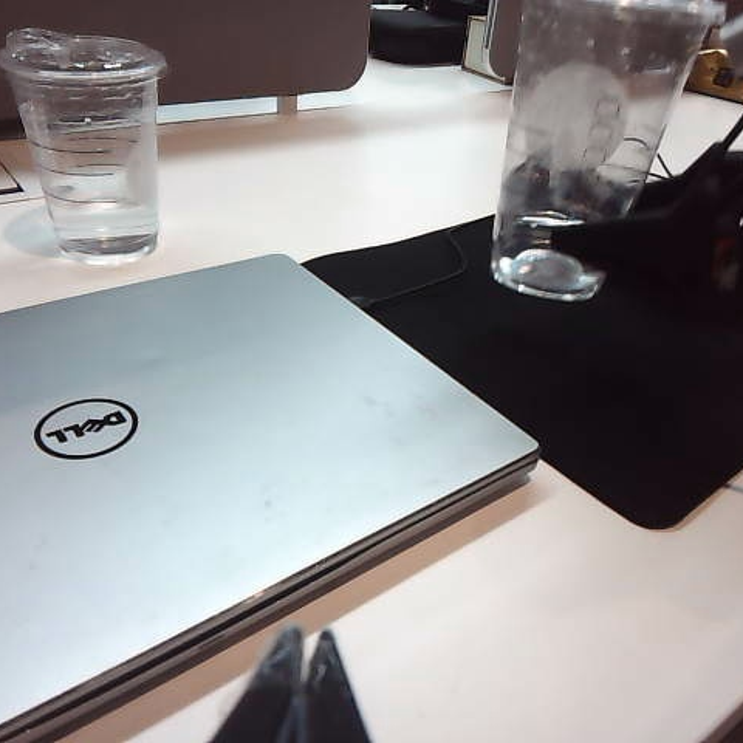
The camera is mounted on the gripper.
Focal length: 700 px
(1) Does aligning the hand with the laptop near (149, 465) involve moving right?
Solution: no
(2) What is the distance between the camera and the laptop? (Unit: centimetres)
Solution: 28.4 cm
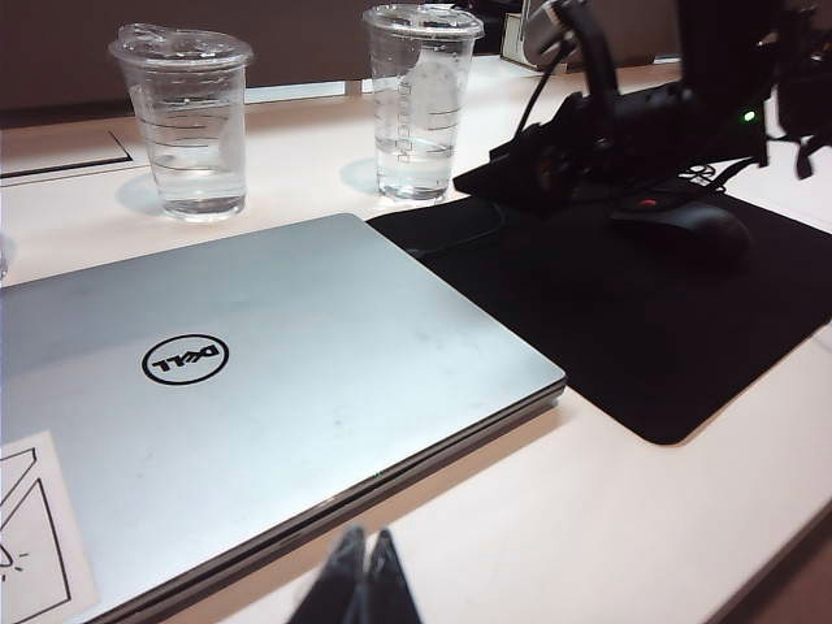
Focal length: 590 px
(3) Does aligning the hand with the mouse involve moving right?
Solution: yes
(4) What is the distance between the camera and the mouse? (Unit: centimetres)
Solution: 46.4 cm
